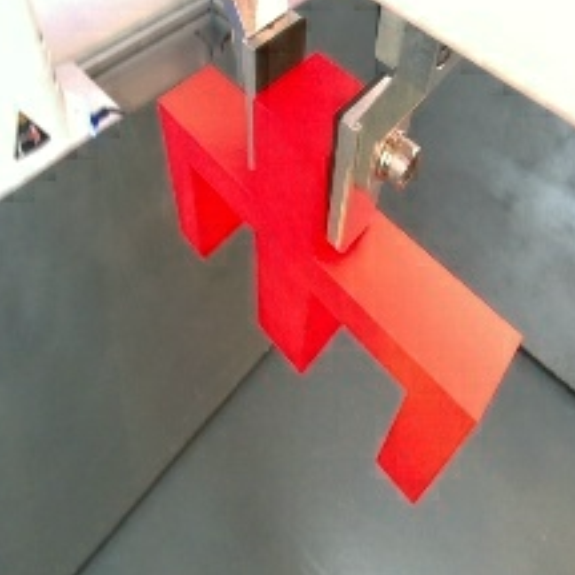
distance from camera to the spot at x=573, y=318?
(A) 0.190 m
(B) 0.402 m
B
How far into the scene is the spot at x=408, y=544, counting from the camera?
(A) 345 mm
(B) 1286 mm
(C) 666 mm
A
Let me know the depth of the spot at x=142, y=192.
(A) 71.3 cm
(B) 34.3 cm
B
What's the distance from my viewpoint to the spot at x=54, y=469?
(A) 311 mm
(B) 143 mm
A
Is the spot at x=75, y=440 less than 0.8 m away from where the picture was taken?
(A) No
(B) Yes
B
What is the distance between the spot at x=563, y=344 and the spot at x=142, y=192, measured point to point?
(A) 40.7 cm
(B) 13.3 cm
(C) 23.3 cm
A
